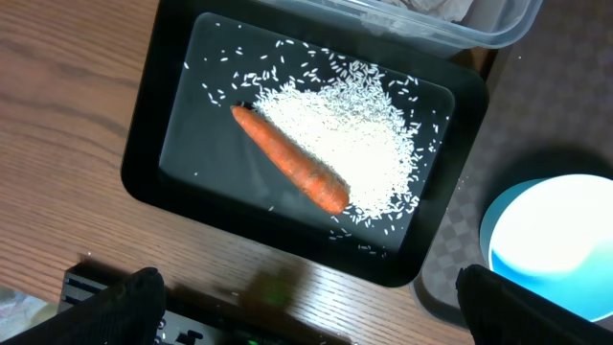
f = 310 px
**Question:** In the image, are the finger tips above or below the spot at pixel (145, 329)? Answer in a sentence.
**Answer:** The finger tips appear above the spot at pixel (145, 329) in the image.

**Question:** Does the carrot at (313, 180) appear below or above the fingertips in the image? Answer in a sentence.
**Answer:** In the image, the carrot at (313, 180) is above the fingertips.

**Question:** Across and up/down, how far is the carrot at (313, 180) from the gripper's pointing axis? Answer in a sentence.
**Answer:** Aligning the claw with the carrot at (313, 180) in the gripper's frame takes 0.005 m to the right and 0.050 m down.

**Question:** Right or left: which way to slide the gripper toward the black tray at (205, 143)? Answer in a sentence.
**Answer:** Aligning the TCP with the black tray at (205, 143) requires a shift to the left.

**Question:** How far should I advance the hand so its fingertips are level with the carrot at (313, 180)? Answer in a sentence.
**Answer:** The forward distance from the fingertips along the gripper's axis to the carrot is 0.165 m.

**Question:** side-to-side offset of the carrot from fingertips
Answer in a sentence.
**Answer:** The left-right offset of the carrot with respect to the end effector is 0.005 m to the right.

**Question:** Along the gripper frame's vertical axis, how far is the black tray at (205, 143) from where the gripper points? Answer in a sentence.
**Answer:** The TCP, moving up or down in gripper coordinates to center on the black tray at (205, 143), needs to go 0.033 m down.

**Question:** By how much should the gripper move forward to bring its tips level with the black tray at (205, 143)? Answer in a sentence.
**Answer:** Along where the gripper points, the separation between its tips and the black tray at (205, 143) is 0.208 m.

